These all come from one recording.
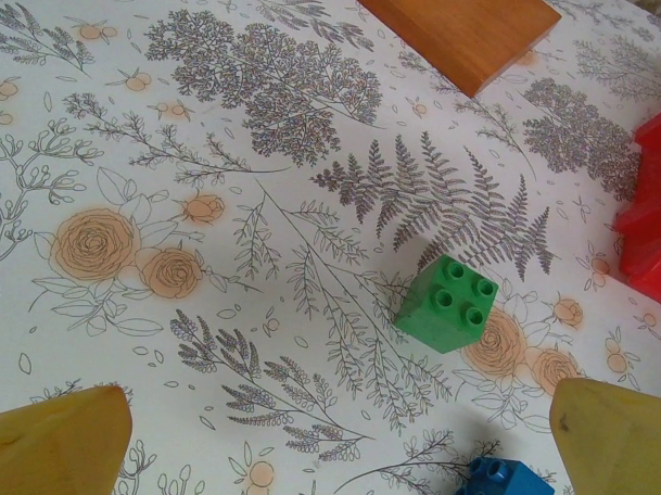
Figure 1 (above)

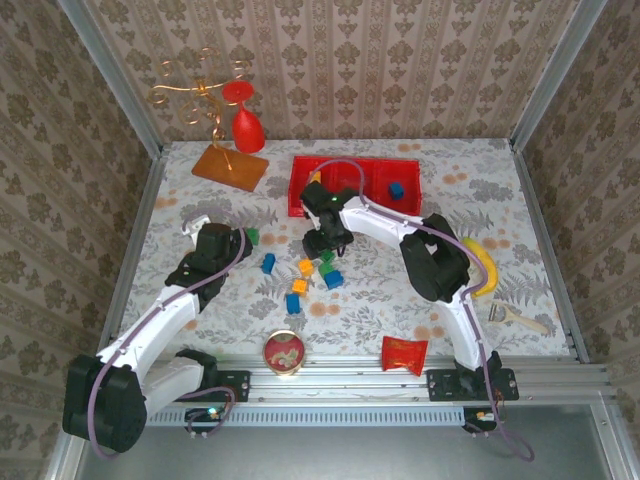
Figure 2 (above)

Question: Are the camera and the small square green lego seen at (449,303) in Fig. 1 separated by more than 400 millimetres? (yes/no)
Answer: no

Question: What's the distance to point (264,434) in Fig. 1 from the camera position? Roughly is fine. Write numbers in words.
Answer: one hundred ninety-four millimetres

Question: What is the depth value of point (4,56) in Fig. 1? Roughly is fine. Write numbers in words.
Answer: two hundred forty-two millimetres

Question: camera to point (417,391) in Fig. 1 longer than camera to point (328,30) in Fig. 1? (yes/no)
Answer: no

